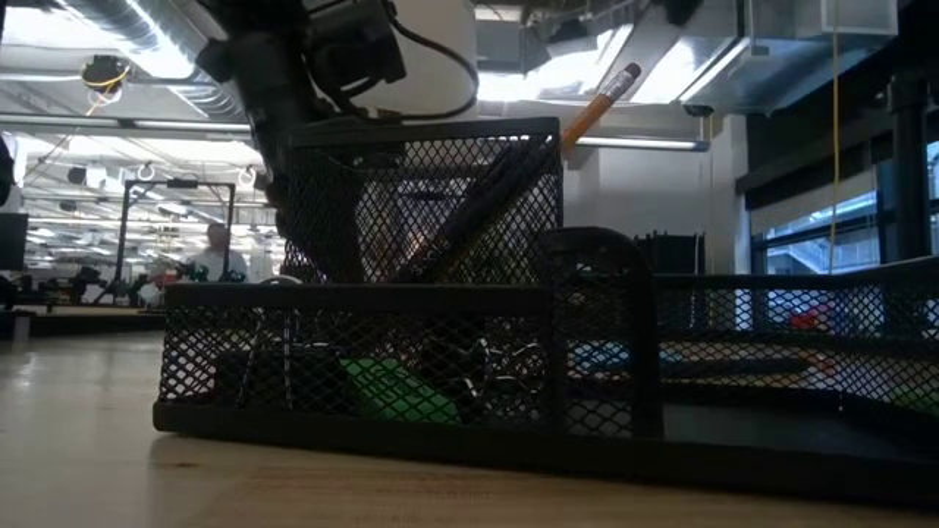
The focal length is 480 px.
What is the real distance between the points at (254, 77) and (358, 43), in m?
0.081
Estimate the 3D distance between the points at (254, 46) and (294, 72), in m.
0.032
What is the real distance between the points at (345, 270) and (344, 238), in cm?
2.4
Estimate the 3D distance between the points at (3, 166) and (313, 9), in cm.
29.2
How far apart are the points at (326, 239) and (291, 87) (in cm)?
12.0
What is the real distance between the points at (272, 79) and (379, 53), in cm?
8.2
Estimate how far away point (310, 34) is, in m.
0.355
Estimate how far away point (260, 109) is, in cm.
35.0
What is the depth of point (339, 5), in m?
0.362
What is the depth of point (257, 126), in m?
0.355
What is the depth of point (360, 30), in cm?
35.8
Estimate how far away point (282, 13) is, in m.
0.368
